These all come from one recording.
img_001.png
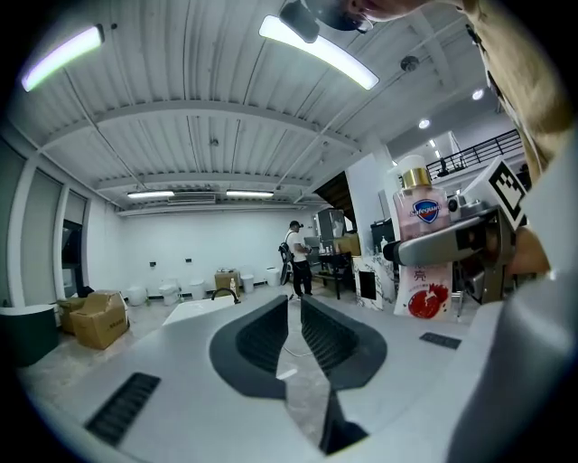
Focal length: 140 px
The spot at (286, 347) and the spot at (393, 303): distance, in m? 1.72
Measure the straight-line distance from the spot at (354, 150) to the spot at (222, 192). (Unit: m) 3.23
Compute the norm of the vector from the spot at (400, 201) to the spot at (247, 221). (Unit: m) 4.38
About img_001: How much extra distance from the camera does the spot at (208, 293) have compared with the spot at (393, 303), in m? 1.69
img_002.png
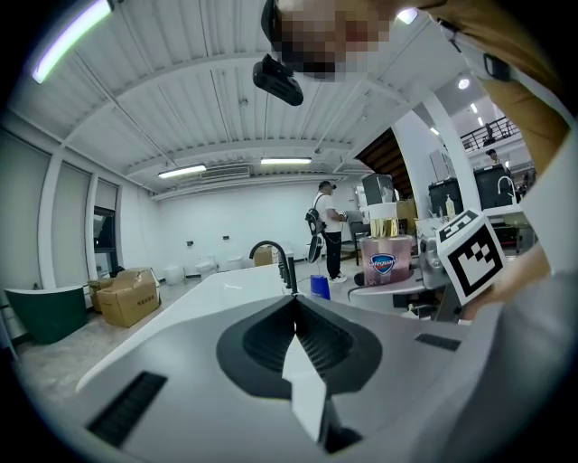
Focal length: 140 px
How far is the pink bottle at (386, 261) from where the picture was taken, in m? 0.15
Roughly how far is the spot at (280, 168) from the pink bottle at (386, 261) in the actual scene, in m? 4.13
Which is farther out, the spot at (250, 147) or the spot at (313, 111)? spot at (250, 147)
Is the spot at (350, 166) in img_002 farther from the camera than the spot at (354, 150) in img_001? Yes
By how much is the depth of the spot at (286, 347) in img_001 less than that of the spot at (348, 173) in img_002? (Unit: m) 2.70
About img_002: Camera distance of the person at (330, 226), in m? 2.08
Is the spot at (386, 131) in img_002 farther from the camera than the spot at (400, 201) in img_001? Yes
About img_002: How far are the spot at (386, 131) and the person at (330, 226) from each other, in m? 2.49
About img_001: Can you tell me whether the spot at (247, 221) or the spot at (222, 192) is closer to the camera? spot at (222, 192)
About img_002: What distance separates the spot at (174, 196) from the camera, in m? 3.34
